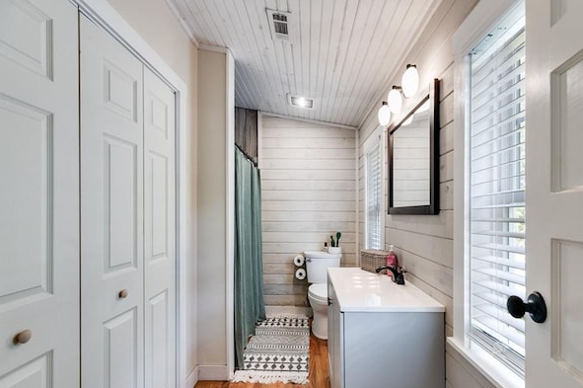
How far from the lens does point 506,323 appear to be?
922mm

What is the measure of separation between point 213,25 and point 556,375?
2.20m

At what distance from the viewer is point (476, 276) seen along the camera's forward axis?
1.09 metres

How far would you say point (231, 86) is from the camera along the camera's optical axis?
2.17m

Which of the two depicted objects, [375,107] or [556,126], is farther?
[375,107]

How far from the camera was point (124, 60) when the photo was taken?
4.32 feet

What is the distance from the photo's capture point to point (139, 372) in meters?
1.39

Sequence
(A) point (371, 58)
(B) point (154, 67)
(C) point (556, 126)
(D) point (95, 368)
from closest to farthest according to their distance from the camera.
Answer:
(C) point (556, 126) < (D) point (95, 368) < (B) point (154, 67) < (A) point (371, 58)

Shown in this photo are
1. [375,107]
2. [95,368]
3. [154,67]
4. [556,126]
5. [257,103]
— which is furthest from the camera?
[257,103]

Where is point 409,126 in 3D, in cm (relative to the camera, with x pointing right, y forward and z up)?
(73, 174, 41)

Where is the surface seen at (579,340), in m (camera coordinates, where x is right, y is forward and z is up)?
(0.56, 0.54, -0.29)

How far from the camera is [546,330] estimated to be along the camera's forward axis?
0.62 m

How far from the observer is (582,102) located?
1.80ft

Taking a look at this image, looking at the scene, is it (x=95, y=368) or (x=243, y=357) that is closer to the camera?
(x=95, y=368)

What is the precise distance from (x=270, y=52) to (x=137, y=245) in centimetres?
156

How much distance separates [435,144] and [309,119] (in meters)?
2.21

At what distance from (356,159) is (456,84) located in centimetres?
222

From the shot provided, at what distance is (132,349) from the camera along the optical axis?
1344mm

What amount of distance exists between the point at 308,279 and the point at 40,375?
254 centimetres

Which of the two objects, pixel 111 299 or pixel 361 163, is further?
pixel 361 163

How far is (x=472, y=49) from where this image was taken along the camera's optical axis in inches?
43.5

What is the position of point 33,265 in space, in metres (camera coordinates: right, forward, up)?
(-0.77, 0.86, -0.21)

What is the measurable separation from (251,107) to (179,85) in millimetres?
1515
